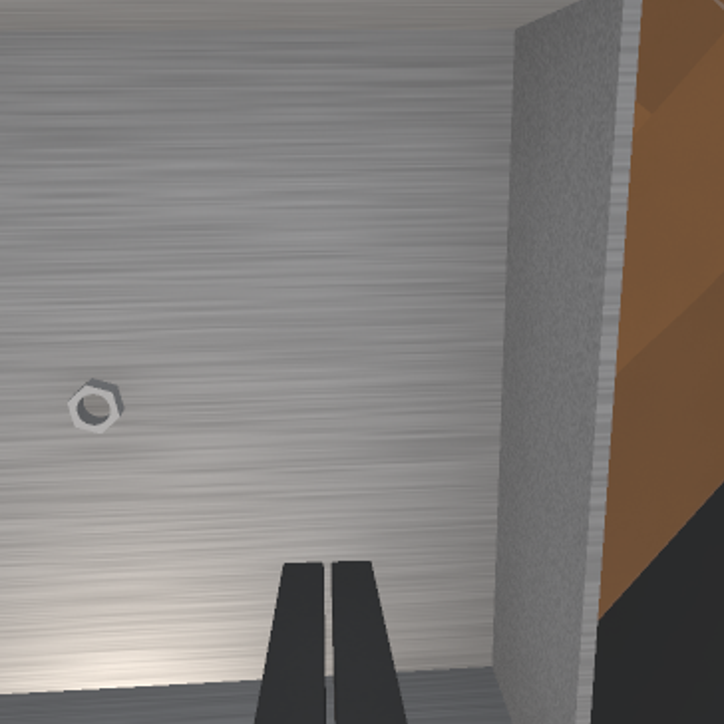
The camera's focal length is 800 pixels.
[request] Which lies at the greater depth: pixel column 4, row 500 or pixel column 675, row 709?
[reply] Pixel column 675, row 709
[request] Which lies at the greater depth: pixel column 635, row 436 or pixel column 543, row 667?
[reply] Pixel column 635, row 436
[request] Which lies at the greater depth: the bin near column 271, row 349 or pixel column 136, row 20?
[reply] The bin near column 271, row 349
[request] What's the z-distance of the nut near column 90, row 420 from the camera? A rough figure will do.
[reply] 169 mm
[request] Checking: how far is the nut near column 90, row 420 from pixel column 524, row 201? A rough figure will do.
[reply] 100 mm
[request] Please verify whether the lens is less than 130 mm from pixel column 110, row 579.
[reply] No
[request] How far off is pixel column 524, row 201 from whoever took this picture? A rough figure will do.
[reply] 154 mm
